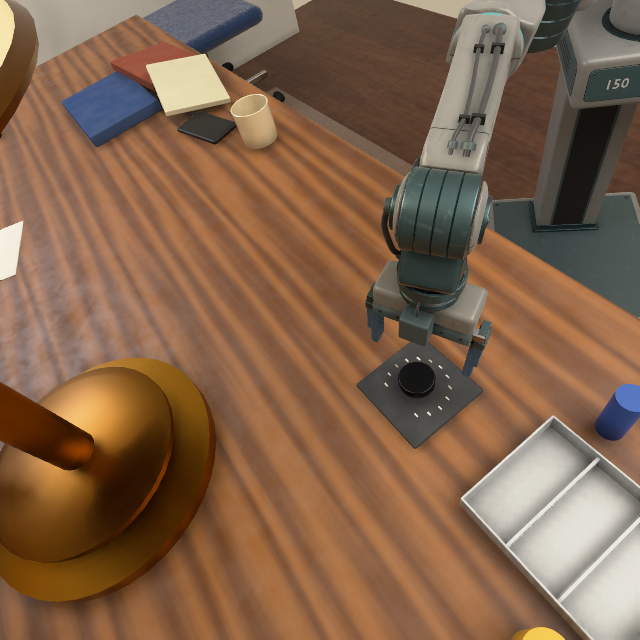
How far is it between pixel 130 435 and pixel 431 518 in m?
0.42

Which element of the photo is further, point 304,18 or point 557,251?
point 304,18

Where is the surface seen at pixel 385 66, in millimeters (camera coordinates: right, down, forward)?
(376, -1456, 2631)

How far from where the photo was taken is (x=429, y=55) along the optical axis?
2594mm

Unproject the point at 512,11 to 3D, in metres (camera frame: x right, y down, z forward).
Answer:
(0.194, -0.312, 0.463)

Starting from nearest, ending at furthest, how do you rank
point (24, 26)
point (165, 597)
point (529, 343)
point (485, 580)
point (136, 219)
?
point (24, 26)
point (485, 580)
point (165, 597)
point (529, 343)
point (136, 219)

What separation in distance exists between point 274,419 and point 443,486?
25.8 cm

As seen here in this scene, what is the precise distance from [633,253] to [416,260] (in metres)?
1.18

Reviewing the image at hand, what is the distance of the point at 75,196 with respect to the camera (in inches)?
46.09

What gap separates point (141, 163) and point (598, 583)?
1244mm

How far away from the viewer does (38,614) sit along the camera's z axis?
606 mm

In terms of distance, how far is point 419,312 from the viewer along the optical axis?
47.1 centimetres

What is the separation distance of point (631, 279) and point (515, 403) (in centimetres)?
86.9

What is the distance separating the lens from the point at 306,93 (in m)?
2.65

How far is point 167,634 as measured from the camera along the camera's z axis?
560 mm

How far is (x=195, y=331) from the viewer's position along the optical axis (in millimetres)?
825

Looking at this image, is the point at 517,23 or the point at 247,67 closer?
the point at 517,23

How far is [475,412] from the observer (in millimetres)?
631

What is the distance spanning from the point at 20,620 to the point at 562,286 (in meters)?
0.90

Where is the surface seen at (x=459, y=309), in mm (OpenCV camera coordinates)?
(140, -10, 458)

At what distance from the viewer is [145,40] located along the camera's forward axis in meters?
1.67

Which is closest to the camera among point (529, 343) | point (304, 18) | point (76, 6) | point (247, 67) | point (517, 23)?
point (517, 23)
